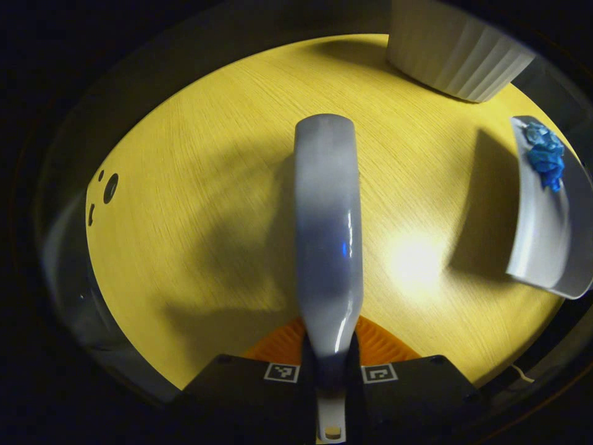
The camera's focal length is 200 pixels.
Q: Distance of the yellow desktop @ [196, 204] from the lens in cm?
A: Approx. 15.8 centimetres.
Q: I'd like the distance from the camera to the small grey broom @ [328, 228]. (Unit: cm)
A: Approx. 9.2 centimetres.
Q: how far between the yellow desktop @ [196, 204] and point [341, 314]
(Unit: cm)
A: Approx. 14.8 centimetres.
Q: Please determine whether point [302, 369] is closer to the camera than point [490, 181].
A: Yes.
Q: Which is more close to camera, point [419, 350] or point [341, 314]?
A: Point [341, 314].
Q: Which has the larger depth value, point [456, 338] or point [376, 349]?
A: Point [456, 338].
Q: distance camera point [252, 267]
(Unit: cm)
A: Approx. 14.3 centimetres.
